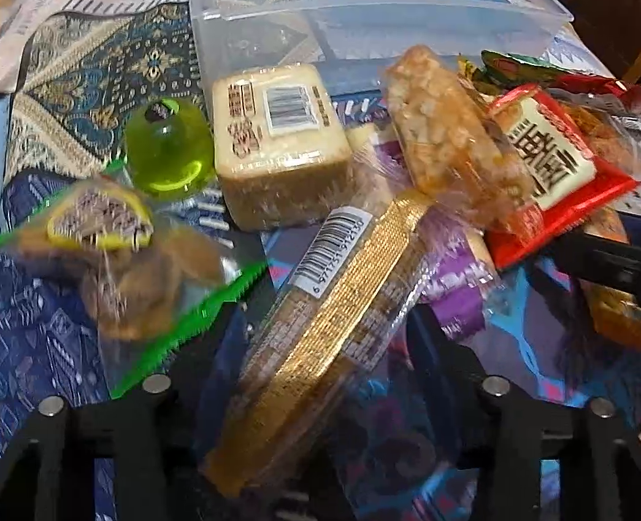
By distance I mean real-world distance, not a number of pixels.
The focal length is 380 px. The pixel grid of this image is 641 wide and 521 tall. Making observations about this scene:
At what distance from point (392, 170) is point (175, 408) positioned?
127mm

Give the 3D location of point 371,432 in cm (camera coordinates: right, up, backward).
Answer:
(1.8, -6.3, -12.7)

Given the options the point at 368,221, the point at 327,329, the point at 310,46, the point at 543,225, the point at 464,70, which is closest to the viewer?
the point at 327,329

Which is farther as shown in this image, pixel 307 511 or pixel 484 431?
pixel 307 511

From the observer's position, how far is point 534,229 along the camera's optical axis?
14.1 centimetres

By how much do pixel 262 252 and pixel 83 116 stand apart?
0.165 m

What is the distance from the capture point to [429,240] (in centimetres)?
12.8

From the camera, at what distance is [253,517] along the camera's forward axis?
10.9cm

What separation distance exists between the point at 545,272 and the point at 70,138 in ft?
0.913

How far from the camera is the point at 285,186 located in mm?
144

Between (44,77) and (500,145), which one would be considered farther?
(44,77)

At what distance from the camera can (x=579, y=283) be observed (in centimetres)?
15.7

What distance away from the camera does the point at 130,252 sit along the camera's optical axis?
115 millimetres

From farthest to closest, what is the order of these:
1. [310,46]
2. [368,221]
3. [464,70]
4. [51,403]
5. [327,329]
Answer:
[464,70]
[310,46]
[368,221]
[327,329]
[51,403]

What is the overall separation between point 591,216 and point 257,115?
6.22 inches

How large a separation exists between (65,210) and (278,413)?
0.341ft

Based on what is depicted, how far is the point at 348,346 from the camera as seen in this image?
96mm

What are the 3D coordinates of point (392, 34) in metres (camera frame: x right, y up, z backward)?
(0.038, 0.120, -0.173)

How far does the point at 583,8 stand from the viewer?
4.220 ft

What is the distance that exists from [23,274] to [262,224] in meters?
0.123

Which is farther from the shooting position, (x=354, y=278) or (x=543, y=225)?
(x=543, y=225)

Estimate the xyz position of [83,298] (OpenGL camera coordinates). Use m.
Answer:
(-0.099, -0.019, -0.135)

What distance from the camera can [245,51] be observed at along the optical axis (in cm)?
15.7
